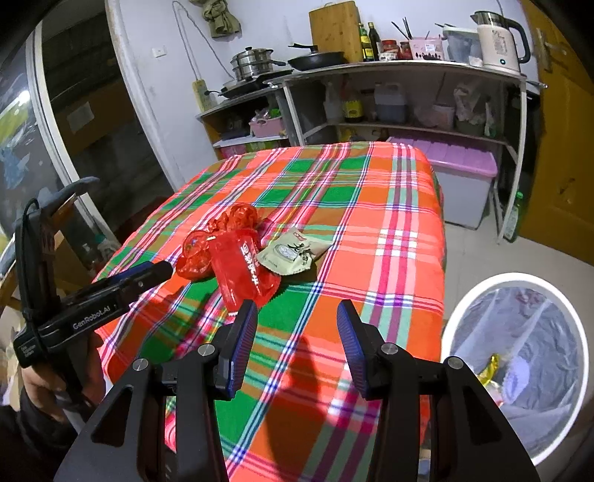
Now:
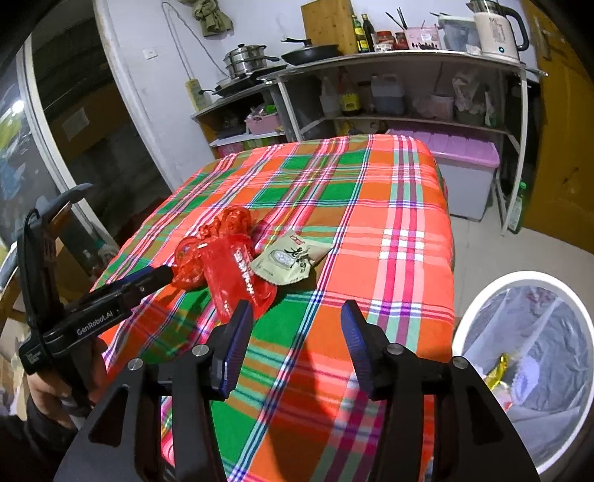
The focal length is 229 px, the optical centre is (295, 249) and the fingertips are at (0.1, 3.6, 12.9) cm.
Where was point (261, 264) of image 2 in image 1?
[266, 256]
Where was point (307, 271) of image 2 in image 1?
[308, 264]
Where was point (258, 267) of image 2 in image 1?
[264, 258]
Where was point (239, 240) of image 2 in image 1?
[246, 234]
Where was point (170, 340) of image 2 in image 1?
[175, 327]
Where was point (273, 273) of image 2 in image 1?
[277, 265]
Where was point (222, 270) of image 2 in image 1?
[229, 261]
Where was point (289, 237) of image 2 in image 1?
[291, 233]
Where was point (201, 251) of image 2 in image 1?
[209, 243]
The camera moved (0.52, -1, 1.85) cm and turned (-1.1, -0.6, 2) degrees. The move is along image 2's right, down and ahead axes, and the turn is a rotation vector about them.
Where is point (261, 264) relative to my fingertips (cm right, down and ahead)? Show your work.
In image 1: (266, 256)
Lens distortion: small
Without the rotation = (266, 256) rotated by (1.1, 0.6, -2) degrees = (269, 253)
Shift in y = 253 - 264 = -11 px
Pixels from centre = 253 - 249 = 4 px
Depth = (focal length * move down - pixels from centre * move ahead) / shift = (229 * (-1) - 4 * 1.85) / (-11) = (-229 - 7.4) / (-11) = -236.4 / (-11) = 21.5 cm
Right of the camera = (x - centre x) * depth / focal length = (261 - 295) * 21.5 / 229 = -3.2 cm
Down from the camera = (y - centre y) * depth / focal length = (264 - 249) * 21.5 / 229 = 1.4 cm
From the fingertips = (right, down, depth) - fingertips = (-3.2, 1.4, 21.5) - (0.1, 3.6, 12.9) = (-3.3, -2.2, 8.6) cm
Between the fingers? no
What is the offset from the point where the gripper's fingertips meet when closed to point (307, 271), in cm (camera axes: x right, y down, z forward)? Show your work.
In image 1: (308, 264)
Lens distortion: small
Without the rotation = (308, 264) rotated by (1.1, 0.6, -2) degrees = (311, 259)
Shift in y = 259 - 271 = -12 px
Pixels from centre = 259 - 249 = 10 px
Depth = (focal length * move down - pixels from centre * move ahead) / shift = (229 * (-1) - 10 * 1.85) / (-12) = (-229 - 18.5) / (-12) = -247.5 / (-12) = 20.6 cm
Right of the camera = (x - centre x) * depth / focal length = (307 - 295) * 20.6 / 229 = 1.1 cm
Down from the camera = (y - centre y) * depth / focal length = (271 - 249) * 20.6 / 229 = 2.0 cm
From the fingertips = (right, down, depth) - fingertips = (1.1, 2.0, 20.6) - (0.1, 3.6, 12.9) = (1.0, -1.6, 7.7) cm
Between the fingers? no
